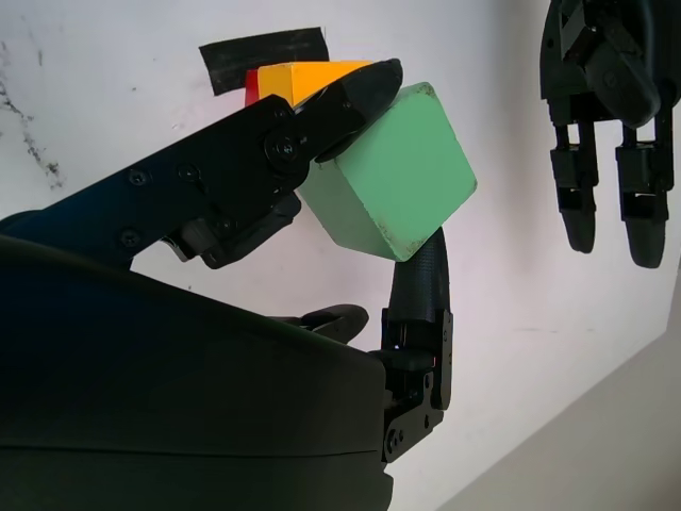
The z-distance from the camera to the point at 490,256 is 46 centimeters.
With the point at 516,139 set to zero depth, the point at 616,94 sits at -16 centimeters.
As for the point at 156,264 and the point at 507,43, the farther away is the point at 507,43.
